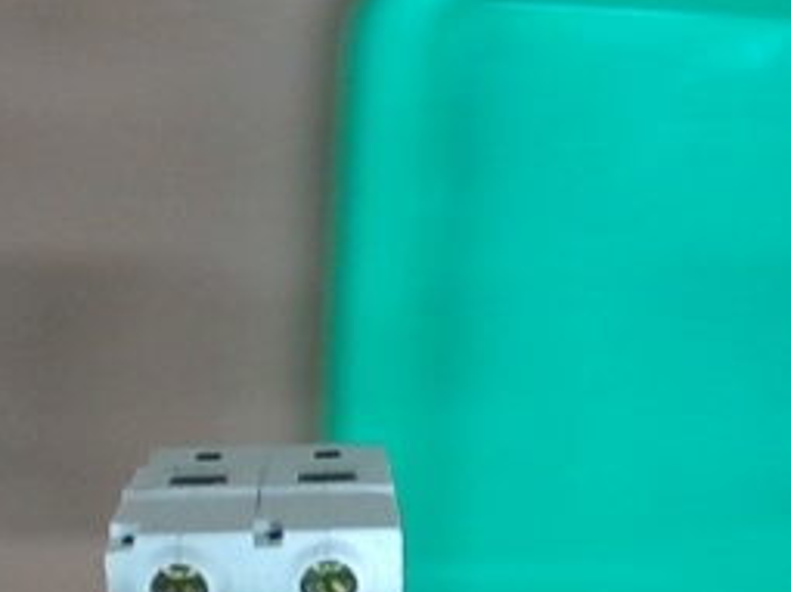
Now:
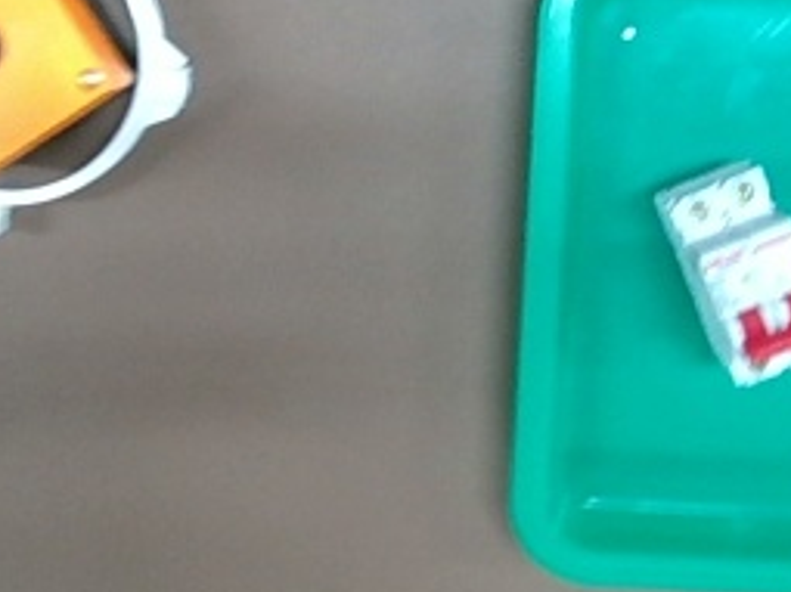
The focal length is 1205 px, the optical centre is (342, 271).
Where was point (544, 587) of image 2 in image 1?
out of view
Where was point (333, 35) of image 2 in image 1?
[39, 60]
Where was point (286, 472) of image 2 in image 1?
out of view
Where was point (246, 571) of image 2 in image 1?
out of view
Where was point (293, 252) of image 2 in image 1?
out of view
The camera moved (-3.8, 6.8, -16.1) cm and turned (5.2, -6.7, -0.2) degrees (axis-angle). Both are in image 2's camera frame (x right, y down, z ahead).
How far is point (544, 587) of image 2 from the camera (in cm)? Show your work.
Same point in image 1: out of view, so can't triangulate
Depth ≈ 52.2 cm
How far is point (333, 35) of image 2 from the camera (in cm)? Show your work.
Same point in image 1: (39, 60)
Lens distortion: small
Without the rotation = (39, 60) rotated by (-5.2, 6.7, 0.2) degrees = (188, 174)
Shift in x = 188 - 333 = -145 px
Pixels from centre = 188 - 342 = -154 px
Depth = (focal length × move right - pixels from centre × move ahead) / shift = (1205 × (-3.8) - (-154) × (-16.1)) / (-145) = (-4579 - 2479.4) / (-145) = -7058.4 / (-145) = 48.7 cm
